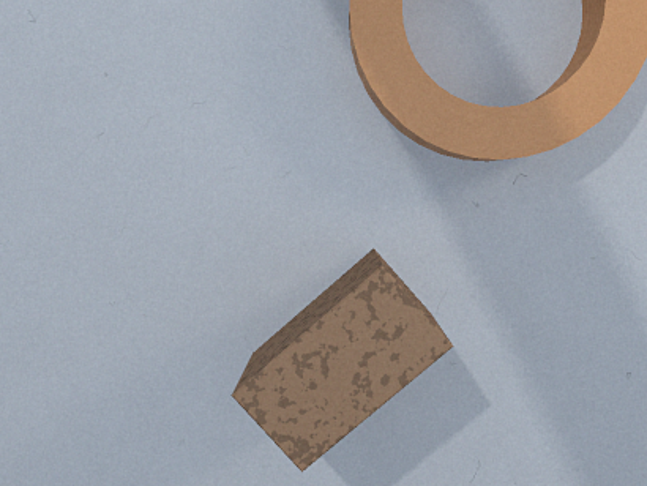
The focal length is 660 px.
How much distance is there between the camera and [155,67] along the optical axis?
28.4 centimetres

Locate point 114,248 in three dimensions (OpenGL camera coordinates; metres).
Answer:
(-0.092, -0.003, -0.291)

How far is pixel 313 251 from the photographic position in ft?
0.950

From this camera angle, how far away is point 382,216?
28.7cm

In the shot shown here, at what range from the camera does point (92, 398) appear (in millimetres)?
298

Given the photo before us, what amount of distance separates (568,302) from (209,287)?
0.516ft

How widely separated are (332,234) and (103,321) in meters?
0.109

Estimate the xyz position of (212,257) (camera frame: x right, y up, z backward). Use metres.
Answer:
(-0.049, -0.007, -0.291)

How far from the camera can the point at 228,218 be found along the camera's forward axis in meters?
0.289

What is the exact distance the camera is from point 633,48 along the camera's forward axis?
255mm

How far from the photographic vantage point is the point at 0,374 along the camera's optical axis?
298 mm

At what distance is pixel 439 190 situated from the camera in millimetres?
286
